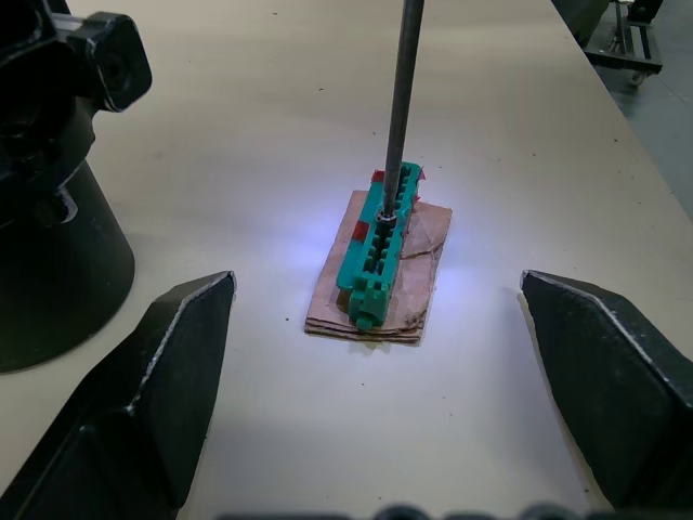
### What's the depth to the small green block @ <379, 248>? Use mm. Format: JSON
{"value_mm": 103}

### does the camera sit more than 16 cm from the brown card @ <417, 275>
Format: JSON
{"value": false}

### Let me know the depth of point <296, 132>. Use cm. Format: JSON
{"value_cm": 15.5}

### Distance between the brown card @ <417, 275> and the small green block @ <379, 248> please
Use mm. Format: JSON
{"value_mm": 13}

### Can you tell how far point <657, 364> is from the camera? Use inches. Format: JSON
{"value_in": 2.4}

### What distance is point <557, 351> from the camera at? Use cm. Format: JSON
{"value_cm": 8.7}

